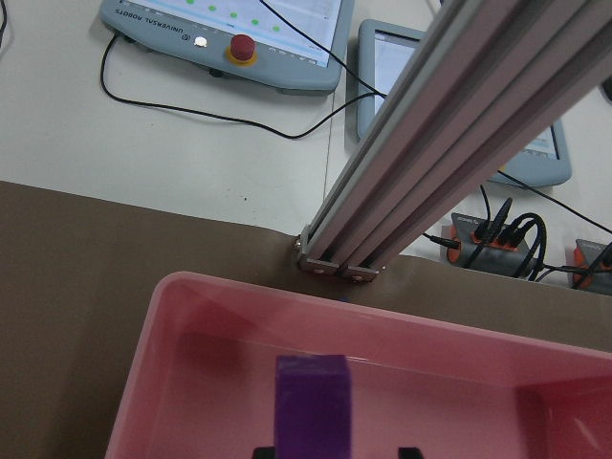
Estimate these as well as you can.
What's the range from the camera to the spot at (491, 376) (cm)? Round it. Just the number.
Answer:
34
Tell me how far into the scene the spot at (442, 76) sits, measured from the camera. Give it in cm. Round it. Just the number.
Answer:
17
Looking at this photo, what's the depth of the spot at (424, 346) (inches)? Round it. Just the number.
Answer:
12
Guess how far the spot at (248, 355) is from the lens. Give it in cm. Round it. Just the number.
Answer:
33
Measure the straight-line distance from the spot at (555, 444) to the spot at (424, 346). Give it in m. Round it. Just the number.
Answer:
0.16
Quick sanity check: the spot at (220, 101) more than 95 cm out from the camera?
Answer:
Nope.
